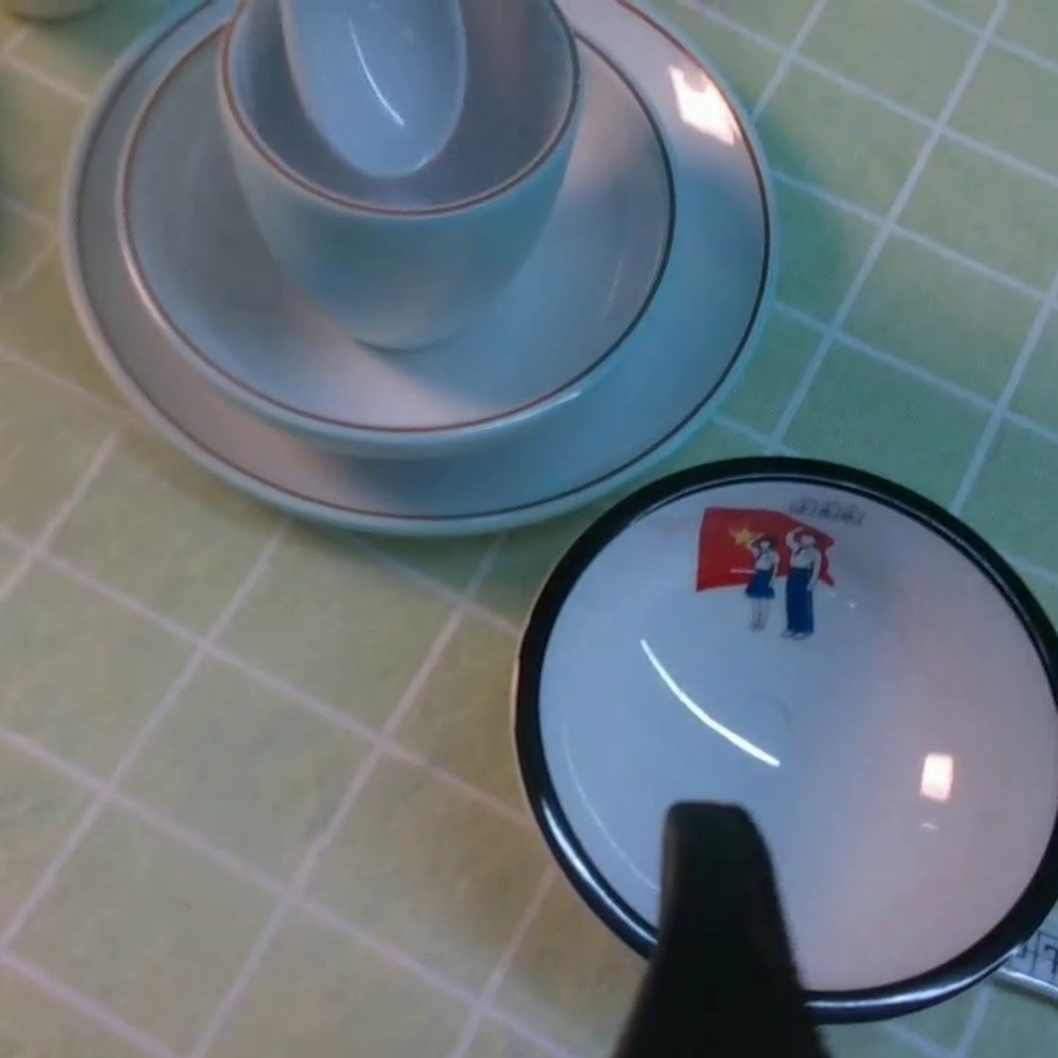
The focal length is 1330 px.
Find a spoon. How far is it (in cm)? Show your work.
Location: (372, 49)
Edges: (297, 88), (465, 88)
Size in the image = 465 − 297 = 168 px
Physical size ≈ 3.4 cm
Distance from the camera = focal length × physical size ÷ size in the image = 1330 × 3.4 ÷ 168 = 26.9 cm
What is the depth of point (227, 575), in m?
0.32
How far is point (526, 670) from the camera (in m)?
0.27
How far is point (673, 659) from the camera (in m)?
0.29
